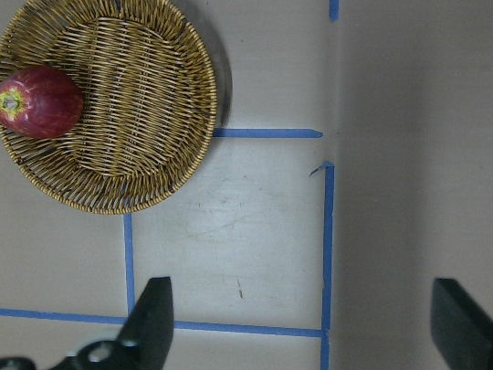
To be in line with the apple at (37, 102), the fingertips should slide 24 cm to the left.
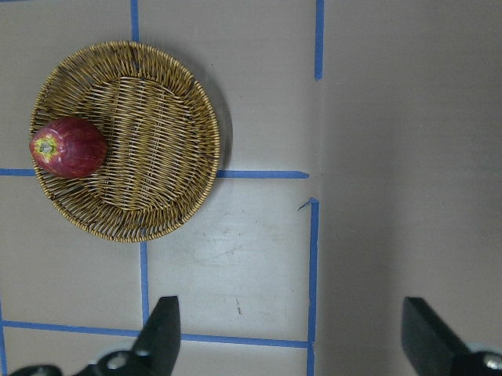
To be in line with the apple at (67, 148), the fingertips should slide 24 cm to the left.
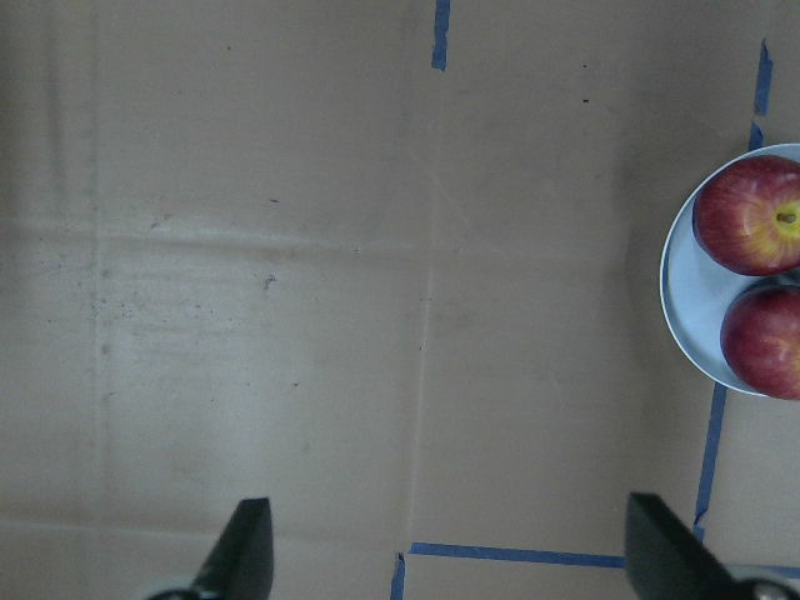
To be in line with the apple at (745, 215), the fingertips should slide 20 cm to the right.
